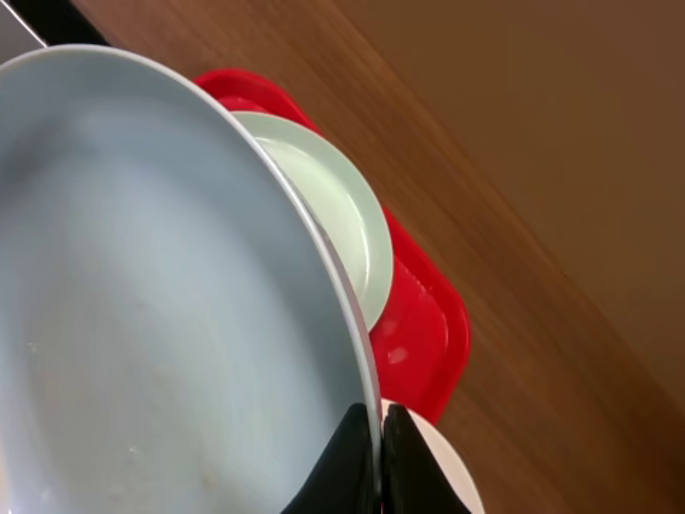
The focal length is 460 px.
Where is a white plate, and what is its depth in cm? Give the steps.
Position in the image: (326, 177)
Endpoints: (280, 117), (389, 289)
Span in the image = √((389 − 280)² + (289 − 117)²) = 204 px
Real span ≈ 15.5 cm
Depth = focal length × real span ÷ span in the image = 460 × 15.5 ÷ 204 = 35.0 cm
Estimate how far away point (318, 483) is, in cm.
6.2
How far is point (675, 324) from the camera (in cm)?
52.5
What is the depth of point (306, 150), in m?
0.360
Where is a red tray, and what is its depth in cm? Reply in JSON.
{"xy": [420, 333], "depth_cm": 38.8}
